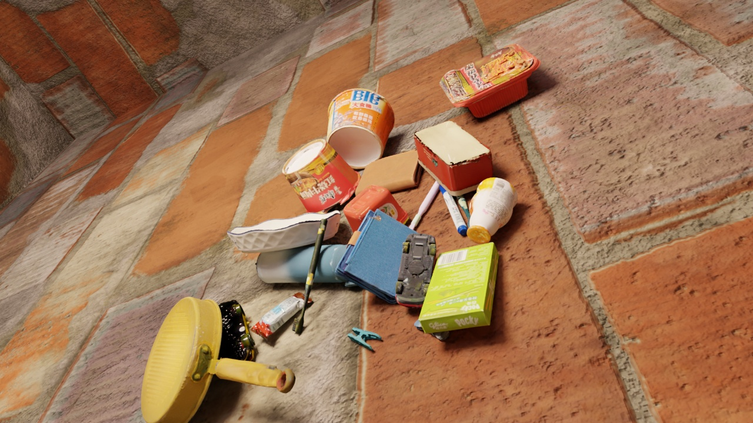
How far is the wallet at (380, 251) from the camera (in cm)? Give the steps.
Edges: (399, 222), (363, 288)
Real size ≈ 11.6 cm
Size in pixels = √((399 − 363)² + (288 − 222)²) = 75 px
Focal length ≈ 540 px
Depth = focal length × real size / size in pixels = 540 × 11.6 / 75 = 83.5 cm
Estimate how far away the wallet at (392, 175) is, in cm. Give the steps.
Edges: (358, 182), (420, 167)
Real size ≈ 12.6 cm
Size in pixels = √((420 − 358)² + (182 − 167)²) = 64 px
Depth = focal length × real size / size in pixels = 540 × 12.6 / 64 = 106.3 cm
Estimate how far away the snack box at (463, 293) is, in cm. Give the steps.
Edges: (458, 249), (458, 329)
Real size ≈ 10.7 cm
Size in pixels = 329 − 249 = 80 px
Depth = focal length × real size / size in pixels = 540 × 10.7 / 80 = 72.2 cm
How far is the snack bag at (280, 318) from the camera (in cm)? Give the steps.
Edges: (256, 334), (303, 294)
Real size ≈ 9.9 cm
Size in pixels = √((303 − 256)² + (334 − 294)²) = 62 px
Depth = focal length × real size / size in pixels = 540 × 9.9 / 62 = 86.2 cm
